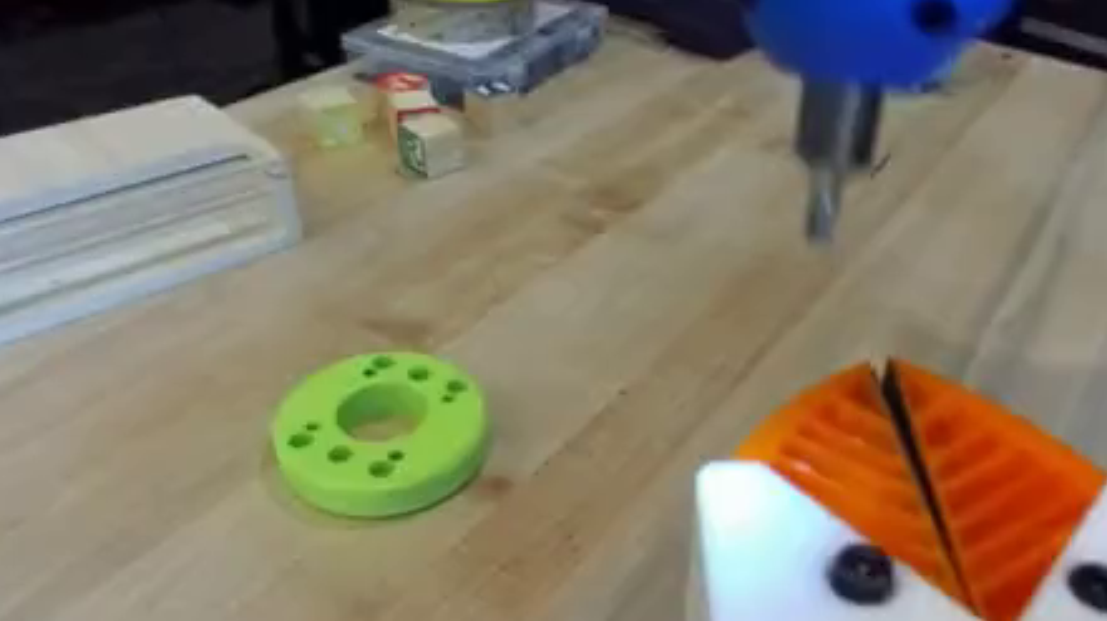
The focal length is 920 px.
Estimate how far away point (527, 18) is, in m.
0.74
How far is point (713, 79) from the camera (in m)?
0.78
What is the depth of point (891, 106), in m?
0.76
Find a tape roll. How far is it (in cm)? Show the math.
Position in the image: (454, 6)
Opposite edges: (391, 6), (532, 6)
Span in pixels = 532 - 391 = 141 px
Actual span: about 10.8 cm
Distance from the camera = focal length * actual span / span in pixels = 920 * 10.8 / 141 = 70.5 cm
